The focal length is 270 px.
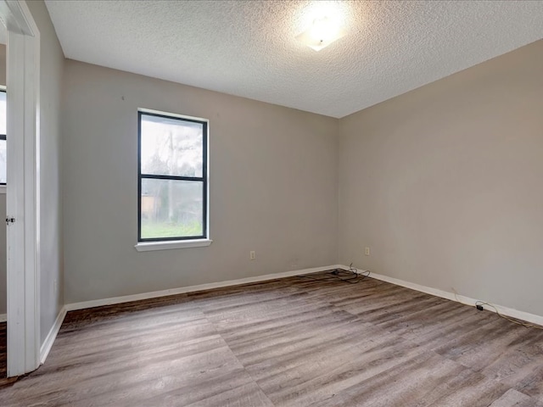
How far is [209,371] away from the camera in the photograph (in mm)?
1801

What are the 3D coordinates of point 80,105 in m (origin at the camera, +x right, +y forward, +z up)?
(-2.00, 2.83, 1.02)

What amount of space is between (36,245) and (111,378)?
0.99 m

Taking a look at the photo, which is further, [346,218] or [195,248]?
[346,218]

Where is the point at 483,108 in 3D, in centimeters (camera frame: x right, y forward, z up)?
(227, 290, 102)

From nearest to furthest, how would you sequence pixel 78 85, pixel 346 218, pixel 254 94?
pixel 78 85
pixel 254 94
pixel 346 218

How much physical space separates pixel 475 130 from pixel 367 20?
1.78 meters

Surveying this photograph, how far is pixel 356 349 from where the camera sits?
2.08m

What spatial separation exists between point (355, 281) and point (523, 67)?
9.84 ft

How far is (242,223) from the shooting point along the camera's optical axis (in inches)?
148

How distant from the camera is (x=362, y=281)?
3898 mm

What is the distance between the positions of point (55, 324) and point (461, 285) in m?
4.09

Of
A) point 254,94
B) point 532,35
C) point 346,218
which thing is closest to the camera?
point 532,35

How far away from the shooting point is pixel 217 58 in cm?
275

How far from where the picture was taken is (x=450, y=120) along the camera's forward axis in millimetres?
3178

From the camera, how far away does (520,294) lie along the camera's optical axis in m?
2.63

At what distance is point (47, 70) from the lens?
2096 mm

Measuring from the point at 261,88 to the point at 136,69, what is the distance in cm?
146

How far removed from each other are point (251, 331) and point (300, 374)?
692 mm

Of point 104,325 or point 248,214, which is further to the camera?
point 248,214

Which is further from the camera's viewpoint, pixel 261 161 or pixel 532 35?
pixel 261 161

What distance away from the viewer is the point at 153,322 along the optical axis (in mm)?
2535

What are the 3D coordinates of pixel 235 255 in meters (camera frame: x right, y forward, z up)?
(-0.49, 3.71, -0.72)
